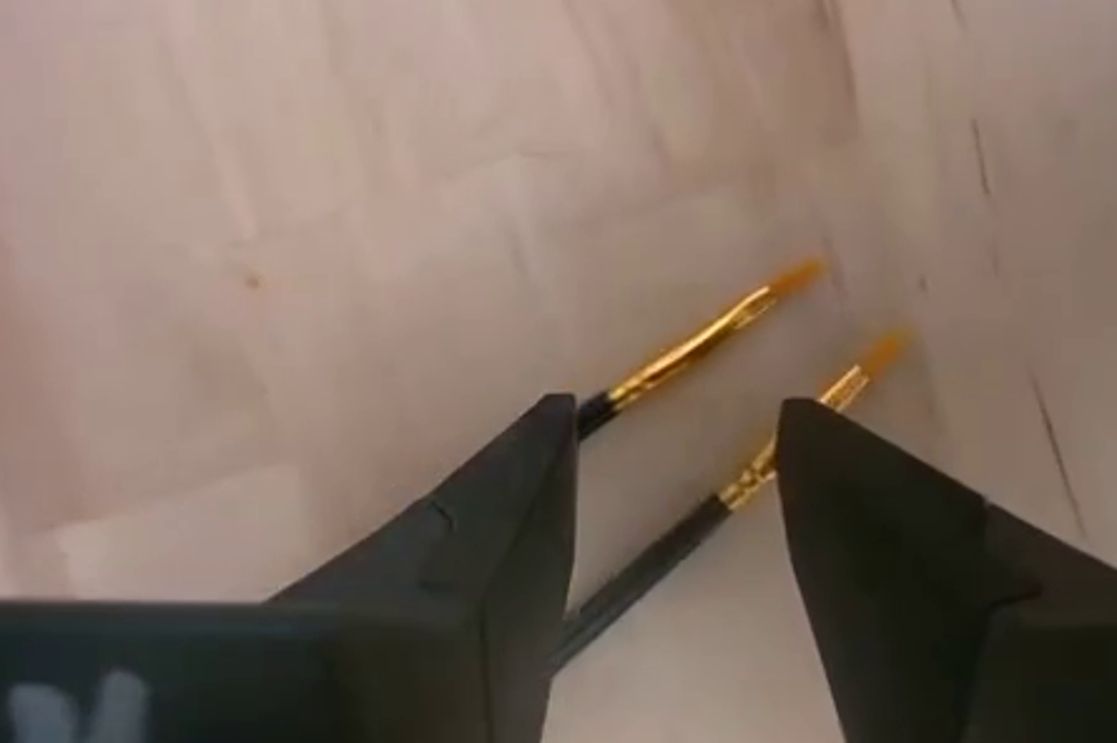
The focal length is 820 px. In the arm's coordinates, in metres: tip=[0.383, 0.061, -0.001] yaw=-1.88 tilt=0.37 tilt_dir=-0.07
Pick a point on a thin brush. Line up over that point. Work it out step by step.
Thin brush: pixel (696, 528)
Spot straight below the gripper: (692, 462)
Error right in the picture ≈ 0.001 m
Error up in the picture ≈ -0.009 m
Picture right, in the arm's axes = (cos(yaw), sin(yaw)) = (cos(-1.88), sin(-1.88)) = (-0.304, -0.953)
Picture up, in the arm's axes = (-sin(yaw), cos(yaw)) = (0.953, -0.304)
Move = error right · picture right + error up · picture up = 0.001 · (-0.304, -0.953) + (-0.009) · (0.953, -0.304) = (-0.009, 0.002) m
Goal = tip + move = (0.383, 0.061) + (-0.009, 0.002) = (0.374, 0.063) m
Distance to move = √((-0.009)² + 0.002²) = 0.009 m
Already lined up (within 0.02 m)? 0.009 < 0.02, so yes
